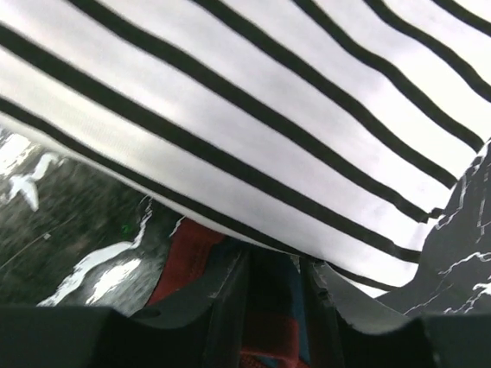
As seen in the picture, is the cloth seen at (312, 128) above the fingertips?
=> yes
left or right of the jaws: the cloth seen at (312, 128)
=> right
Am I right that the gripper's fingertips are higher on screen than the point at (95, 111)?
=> no
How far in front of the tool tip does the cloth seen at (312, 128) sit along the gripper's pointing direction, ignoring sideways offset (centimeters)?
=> roughly 0.9 centimetres
